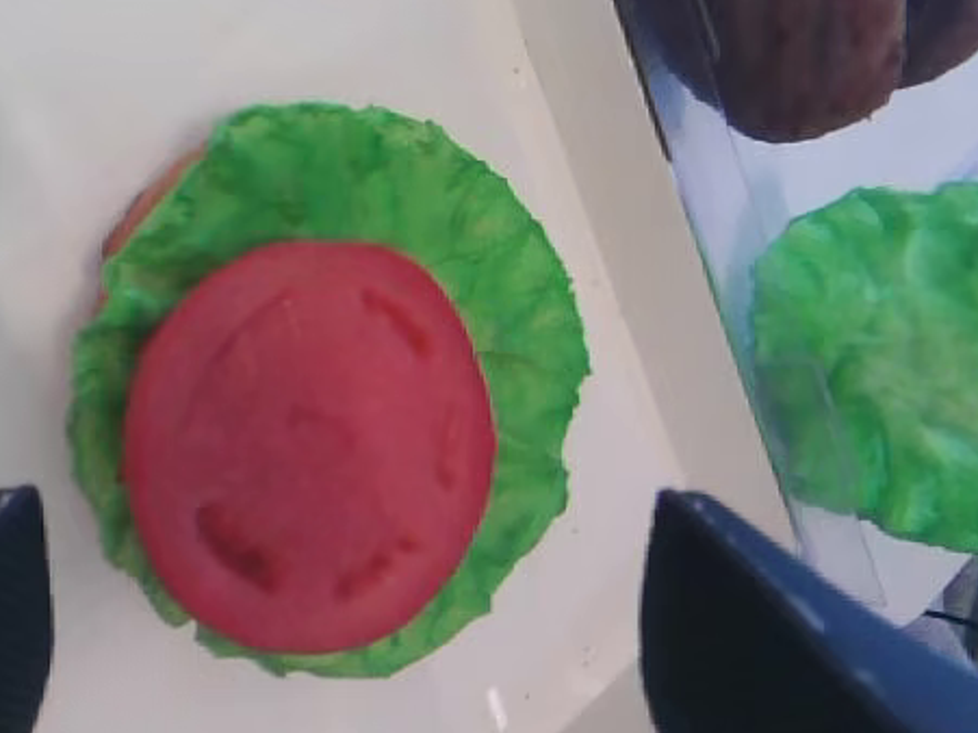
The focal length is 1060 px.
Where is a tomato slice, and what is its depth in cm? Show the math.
Position in the image: (311, 441)
Edge pixels: (310, 241), (310, 651)
Size in the image = 651 - 241 = 410 px
Actual size ≈ 7.0 cm
Distance = focal length * actual size / size in the image = 1060 * 7.0 / 410 = 18.1 cm
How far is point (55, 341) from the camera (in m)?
0.205
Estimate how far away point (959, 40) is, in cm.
25.1
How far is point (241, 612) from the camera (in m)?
0.175
